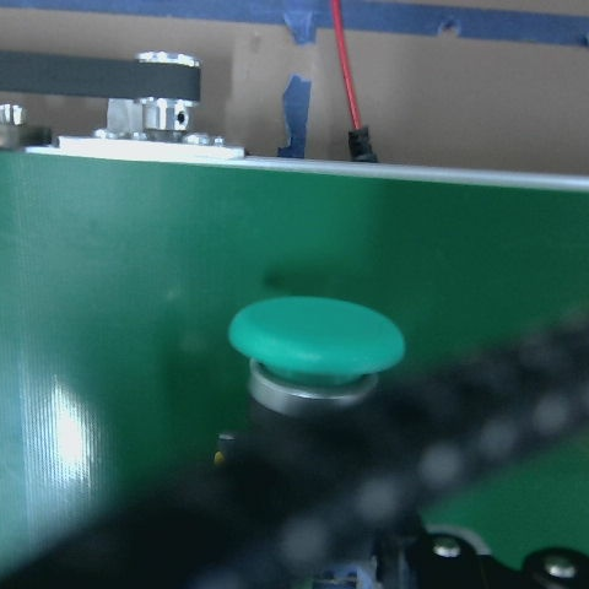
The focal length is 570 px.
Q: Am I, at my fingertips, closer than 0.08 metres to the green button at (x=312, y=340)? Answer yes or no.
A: Yes
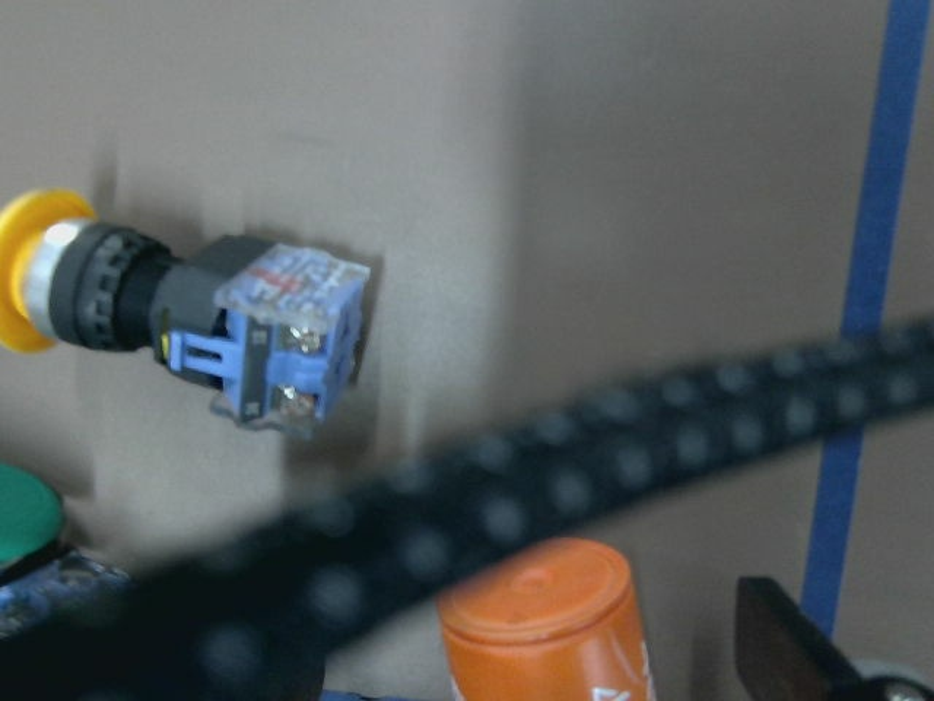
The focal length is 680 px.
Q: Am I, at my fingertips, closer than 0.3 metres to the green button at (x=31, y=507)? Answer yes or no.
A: Yes
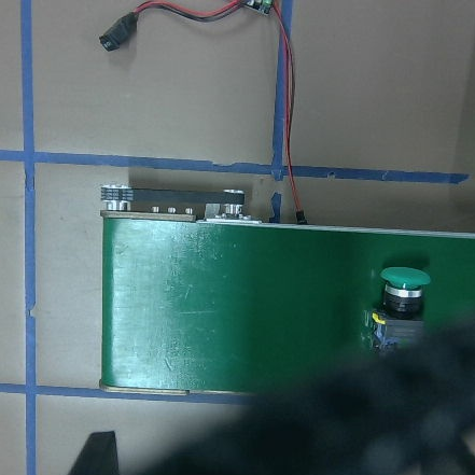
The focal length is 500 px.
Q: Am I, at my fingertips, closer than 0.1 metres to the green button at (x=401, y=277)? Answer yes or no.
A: No
